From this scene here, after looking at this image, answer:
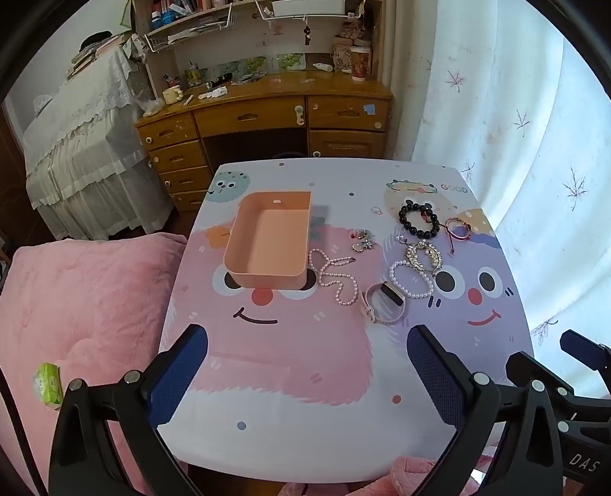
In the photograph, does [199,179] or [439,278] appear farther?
[199,179]

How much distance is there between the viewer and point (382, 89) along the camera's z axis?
791 millimetres

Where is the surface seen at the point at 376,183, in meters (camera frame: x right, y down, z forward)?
(0.160, -0.148, 0.508)

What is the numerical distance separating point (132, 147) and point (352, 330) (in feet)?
4.367

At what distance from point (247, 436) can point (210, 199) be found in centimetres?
47.0

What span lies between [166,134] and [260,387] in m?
1.125

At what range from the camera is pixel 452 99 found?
17.64 inches

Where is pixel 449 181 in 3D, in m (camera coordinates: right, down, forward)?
(0.372, -0.177, 0.517)

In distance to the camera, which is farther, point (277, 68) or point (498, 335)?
point (277, 68)

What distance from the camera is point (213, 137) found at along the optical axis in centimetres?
101.7

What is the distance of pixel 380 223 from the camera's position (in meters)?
0.435

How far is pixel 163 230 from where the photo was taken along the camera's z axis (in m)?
1.318

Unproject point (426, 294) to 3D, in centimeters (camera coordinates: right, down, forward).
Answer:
(19.2, 7.2, 33.8)

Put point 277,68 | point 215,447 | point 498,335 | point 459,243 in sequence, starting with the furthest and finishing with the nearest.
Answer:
point 277,68 > point 459,243 > point 498,335 > point 215,447

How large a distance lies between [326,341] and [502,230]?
17.22 inches

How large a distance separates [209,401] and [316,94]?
97.6 cm

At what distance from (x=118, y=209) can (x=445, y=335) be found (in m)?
1.678

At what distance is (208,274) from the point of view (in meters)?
0.388

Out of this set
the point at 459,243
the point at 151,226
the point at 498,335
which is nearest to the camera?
the point at 498,335

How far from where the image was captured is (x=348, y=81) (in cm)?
86.6

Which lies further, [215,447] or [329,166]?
[329,166]

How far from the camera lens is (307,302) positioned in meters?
0.349

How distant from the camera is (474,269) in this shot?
1.193ft
